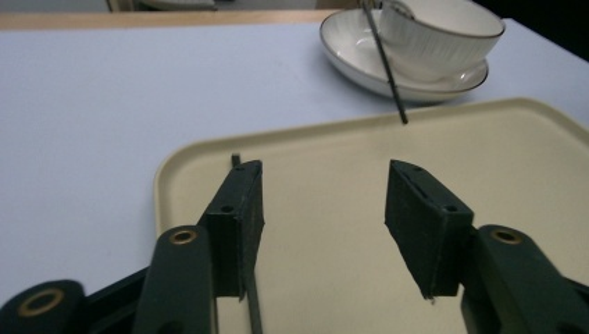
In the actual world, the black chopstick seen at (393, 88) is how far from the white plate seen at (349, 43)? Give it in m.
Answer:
Between the black chopstick seen at (393, 88) and the white plate seen at (349, 43), the distance is 0.134 m.
